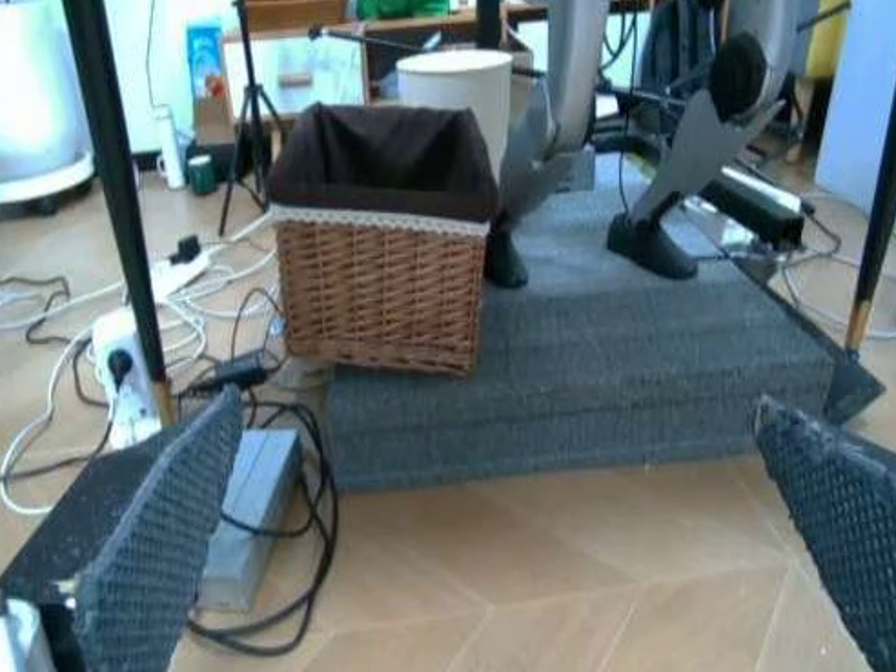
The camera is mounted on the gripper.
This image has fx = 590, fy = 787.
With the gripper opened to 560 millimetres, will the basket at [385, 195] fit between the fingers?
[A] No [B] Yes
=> [B] Yes
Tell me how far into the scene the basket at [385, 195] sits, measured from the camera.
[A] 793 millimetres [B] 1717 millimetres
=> [A] 793 millimetres
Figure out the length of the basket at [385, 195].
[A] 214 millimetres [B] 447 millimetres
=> [B] 447 millimetres
